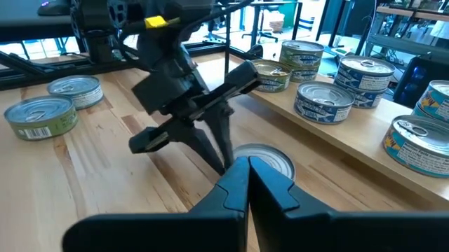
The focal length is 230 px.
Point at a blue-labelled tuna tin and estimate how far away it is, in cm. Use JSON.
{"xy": [323, 101], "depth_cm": 33.1}
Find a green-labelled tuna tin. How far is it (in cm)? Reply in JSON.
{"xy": [41, 117], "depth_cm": 33.0}
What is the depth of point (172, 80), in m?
0.220
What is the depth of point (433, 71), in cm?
219.0
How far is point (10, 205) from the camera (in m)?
0.247
